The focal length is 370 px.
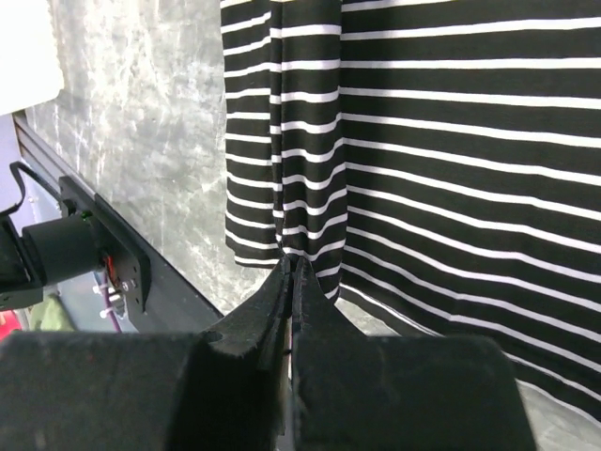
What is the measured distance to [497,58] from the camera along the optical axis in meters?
0.107

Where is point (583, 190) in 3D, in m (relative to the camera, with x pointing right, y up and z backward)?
(0.077, 0.009, -0.101)

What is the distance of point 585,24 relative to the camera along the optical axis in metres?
0.092

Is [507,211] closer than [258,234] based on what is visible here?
Yes

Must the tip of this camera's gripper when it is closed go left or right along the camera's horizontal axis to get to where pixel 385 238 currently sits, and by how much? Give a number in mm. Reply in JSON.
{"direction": "right", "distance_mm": 37}

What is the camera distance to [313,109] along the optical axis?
129mm

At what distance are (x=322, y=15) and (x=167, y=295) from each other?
0.279 m

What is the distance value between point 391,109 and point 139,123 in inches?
8.62

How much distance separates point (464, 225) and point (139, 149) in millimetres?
256

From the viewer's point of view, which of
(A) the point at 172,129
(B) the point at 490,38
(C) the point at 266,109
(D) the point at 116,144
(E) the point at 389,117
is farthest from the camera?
(D) the point at 116,144

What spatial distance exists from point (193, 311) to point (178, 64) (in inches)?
7.30

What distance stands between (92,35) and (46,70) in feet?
0.312

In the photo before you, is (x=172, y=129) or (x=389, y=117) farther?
(x=172, y=129)

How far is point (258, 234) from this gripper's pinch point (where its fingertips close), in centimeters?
3.6

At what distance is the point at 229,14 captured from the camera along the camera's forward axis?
0.535 ft

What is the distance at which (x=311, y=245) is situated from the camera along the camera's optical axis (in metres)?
0.146

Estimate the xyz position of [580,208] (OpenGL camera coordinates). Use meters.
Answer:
(0.077, 0.004, -0.103)

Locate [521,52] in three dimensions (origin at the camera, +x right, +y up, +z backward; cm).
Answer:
(6.0, 4.8, -10.2)

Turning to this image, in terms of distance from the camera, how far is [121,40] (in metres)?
0.262

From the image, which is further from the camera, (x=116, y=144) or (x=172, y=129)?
(x=116, y=144)

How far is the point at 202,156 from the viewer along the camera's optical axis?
0.766 feet

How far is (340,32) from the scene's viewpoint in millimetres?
126

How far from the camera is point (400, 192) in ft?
0.455

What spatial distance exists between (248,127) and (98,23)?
206 mm

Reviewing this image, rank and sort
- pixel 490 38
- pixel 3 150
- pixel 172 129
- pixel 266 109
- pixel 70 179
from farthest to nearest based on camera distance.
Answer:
1. pixel 3 150
2. pixel 70 179
3. pixel 172 129
4. pixel 266 109
5. pixel 490 38

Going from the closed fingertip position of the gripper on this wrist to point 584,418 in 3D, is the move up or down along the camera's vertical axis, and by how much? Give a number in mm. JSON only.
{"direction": "down", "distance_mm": 46}

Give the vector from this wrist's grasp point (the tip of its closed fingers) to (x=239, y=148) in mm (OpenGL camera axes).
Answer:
(-27, 54, -24)
